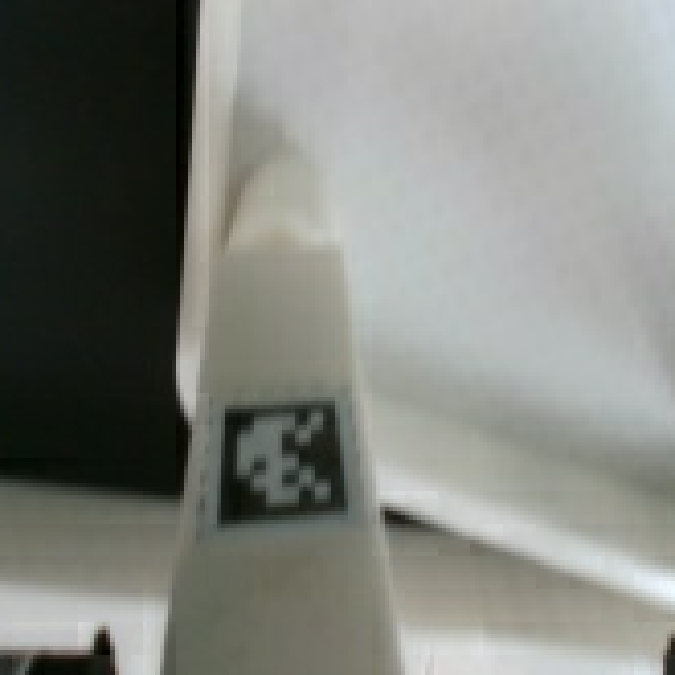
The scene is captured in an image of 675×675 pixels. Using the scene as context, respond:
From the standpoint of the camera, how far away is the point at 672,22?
0.178m

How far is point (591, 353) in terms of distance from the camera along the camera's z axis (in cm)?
20.2

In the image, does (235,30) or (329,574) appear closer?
(329,574)

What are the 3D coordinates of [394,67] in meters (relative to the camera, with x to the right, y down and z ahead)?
(0.016, -0.043, 0.181)

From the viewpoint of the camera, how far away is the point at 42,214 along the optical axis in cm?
19.4

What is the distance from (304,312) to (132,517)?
102mm

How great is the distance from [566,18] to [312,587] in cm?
12.9

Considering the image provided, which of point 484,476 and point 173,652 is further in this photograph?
point 484,476

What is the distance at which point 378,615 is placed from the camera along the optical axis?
0.089 meters

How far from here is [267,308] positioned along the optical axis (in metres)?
0.139

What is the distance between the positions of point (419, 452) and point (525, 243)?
0.156 feet

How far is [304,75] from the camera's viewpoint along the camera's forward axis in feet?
0.597

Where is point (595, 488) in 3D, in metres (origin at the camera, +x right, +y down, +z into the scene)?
(0.082, 0.027, 0.204)

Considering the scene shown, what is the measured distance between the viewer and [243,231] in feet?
0.584

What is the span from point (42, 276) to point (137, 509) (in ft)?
0.167

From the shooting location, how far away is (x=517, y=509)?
0.618 ft

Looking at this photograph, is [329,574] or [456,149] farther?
[456,149]

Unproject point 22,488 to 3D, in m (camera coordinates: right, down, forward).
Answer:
(-0.104, 0.028, 0.215)

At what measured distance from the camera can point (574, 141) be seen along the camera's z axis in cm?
18.6

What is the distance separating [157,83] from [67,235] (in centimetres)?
4.0

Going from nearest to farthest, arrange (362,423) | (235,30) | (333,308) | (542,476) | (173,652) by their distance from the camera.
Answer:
(173,652) < (362,423) < (333,308) < (235,30) < (542,476)

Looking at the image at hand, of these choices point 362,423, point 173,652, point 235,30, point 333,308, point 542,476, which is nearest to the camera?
point 173,652

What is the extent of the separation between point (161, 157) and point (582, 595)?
0.149 meters
